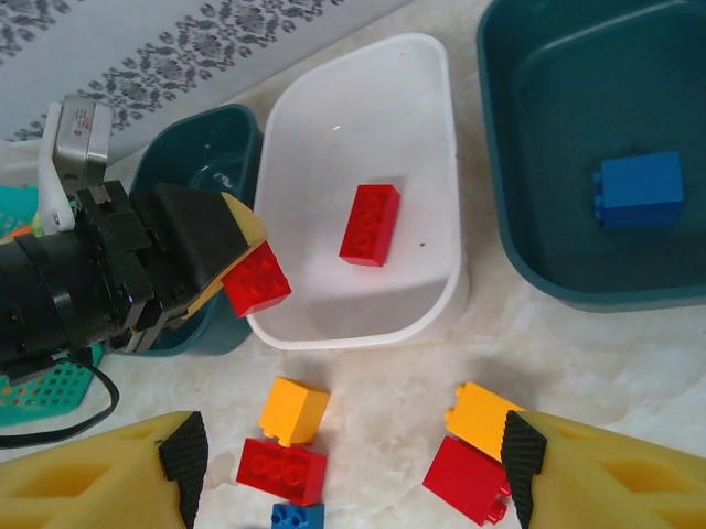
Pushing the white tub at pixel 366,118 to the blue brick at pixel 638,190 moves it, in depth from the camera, closer
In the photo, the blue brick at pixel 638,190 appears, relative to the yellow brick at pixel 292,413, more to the right.
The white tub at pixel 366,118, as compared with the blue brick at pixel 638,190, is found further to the left in the image.
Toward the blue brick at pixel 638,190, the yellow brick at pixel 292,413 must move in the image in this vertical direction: up.
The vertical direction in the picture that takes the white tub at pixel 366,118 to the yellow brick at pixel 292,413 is down.
